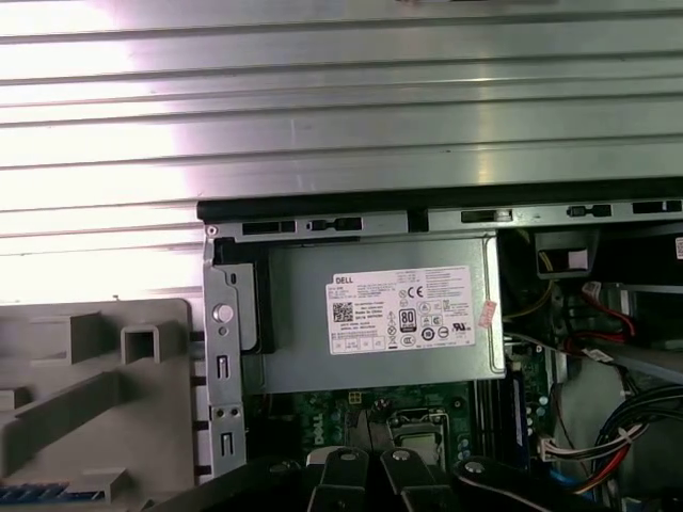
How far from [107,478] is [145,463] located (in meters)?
0.030

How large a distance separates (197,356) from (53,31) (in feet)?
1.073

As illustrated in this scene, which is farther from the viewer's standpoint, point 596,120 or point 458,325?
point 596,120

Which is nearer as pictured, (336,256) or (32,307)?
(336,256)

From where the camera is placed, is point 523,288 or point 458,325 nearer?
point 458,325

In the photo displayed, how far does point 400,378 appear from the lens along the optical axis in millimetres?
224

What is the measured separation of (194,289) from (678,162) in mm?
465

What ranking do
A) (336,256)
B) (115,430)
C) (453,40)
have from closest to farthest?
1. (336,256)
2. (115,430)
3. (453,40)

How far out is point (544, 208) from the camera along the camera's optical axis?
21.9 cm

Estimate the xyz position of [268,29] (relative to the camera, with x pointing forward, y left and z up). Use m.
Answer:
(0.389, 0.066, 0.216)

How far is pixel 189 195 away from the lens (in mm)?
382

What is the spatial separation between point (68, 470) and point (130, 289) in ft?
0.543

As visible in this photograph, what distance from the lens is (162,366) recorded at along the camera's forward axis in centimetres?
37.0

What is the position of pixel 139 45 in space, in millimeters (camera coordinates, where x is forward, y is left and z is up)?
(386, 185, 200)

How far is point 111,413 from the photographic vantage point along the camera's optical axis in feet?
1.206

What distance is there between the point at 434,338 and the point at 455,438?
0.184 metres

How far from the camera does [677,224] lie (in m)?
0.241

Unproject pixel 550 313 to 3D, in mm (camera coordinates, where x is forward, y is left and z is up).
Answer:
(375, -187, -46)

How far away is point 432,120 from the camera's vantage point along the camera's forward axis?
1.280ft

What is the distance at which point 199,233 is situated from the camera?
0.381 meters

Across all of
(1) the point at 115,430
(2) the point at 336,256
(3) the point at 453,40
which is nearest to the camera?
(2) the point at 336,256

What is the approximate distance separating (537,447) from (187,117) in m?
0.418

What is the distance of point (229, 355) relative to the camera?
0.687 feet
